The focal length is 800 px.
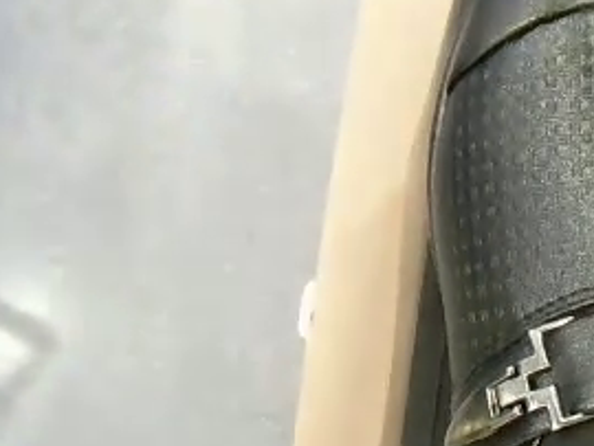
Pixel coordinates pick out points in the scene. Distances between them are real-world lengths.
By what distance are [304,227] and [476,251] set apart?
3.343 feet

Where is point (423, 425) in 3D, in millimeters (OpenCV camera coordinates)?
(39, 63, 239)

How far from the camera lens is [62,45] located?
129.3 cm

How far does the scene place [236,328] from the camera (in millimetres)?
1194

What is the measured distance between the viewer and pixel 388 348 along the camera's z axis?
12.50 inches

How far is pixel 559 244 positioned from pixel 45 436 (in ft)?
3.890

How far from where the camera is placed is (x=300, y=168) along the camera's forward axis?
1216mm

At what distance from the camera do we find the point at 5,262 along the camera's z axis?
1.252m

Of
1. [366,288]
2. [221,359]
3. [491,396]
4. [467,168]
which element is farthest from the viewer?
[221,359]

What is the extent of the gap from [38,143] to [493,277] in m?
1.202

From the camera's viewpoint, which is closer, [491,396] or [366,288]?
[491,396]

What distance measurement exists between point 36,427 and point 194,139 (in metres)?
0.522

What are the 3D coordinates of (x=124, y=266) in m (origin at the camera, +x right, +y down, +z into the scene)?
(-0.272, 0.065, 1.227)

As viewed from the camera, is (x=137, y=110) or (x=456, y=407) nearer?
(x=456, y=407)

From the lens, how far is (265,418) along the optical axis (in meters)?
1.171

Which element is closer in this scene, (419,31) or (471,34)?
(471,34)

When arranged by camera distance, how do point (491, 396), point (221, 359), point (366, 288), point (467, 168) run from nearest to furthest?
point (491, 396)
point (467, 168)
point (366, 288)
point (221, 359)

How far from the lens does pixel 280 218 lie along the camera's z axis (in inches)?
47.58

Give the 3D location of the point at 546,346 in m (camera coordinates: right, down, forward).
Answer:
(0.053, 0.026, 0.161)

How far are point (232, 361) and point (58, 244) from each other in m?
0.340

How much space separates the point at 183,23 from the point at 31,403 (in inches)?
25.79

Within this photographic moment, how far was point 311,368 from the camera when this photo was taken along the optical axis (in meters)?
0.322

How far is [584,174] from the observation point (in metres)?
0.169
